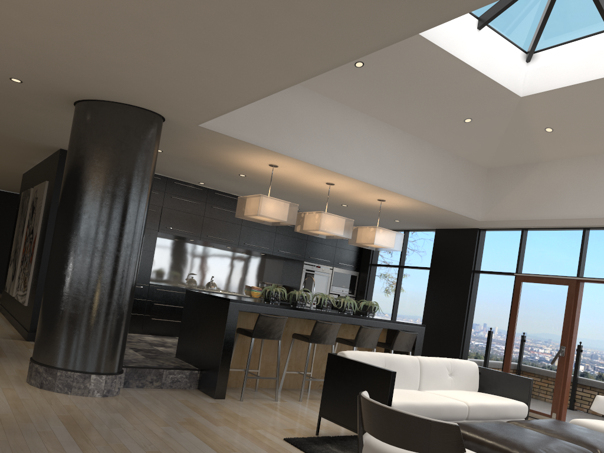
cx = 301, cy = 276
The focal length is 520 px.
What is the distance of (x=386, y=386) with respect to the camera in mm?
4080

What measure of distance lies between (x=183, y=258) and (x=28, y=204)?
108 inches

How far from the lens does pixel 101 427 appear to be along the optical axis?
3965 millimetres

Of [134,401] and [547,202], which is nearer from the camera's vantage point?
[134,401]

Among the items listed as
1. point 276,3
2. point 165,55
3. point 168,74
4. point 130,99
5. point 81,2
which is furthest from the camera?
point 130,99

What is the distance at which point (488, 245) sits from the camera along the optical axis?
843 cm

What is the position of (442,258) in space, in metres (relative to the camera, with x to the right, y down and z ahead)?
(2.43, -0.32, 9.03)

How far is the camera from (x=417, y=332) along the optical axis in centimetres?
723

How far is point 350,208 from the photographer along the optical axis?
8533 millimetres

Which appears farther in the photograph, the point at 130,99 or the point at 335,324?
the point at 335,324

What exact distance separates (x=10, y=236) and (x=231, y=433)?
1244 centimetres

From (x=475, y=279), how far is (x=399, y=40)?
20.3 feet

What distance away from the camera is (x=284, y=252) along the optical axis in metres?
9.55

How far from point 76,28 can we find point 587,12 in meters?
4.89

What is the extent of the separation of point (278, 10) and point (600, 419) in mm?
8171

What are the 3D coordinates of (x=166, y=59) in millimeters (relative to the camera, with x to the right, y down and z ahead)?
(-969, -1543, 3710)

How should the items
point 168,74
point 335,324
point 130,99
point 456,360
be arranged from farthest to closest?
1. point 335,324
2. point 456,360
3. point 130,99
4. point 168,74

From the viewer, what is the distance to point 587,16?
534 cm

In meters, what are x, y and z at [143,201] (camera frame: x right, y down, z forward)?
(-1.52, -0.72, 4.99)

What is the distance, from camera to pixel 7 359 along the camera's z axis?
5855mm

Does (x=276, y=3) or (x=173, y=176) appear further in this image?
(x=173, y=176)

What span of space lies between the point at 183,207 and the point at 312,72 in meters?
5.26

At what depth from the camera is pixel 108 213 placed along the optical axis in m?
4.83
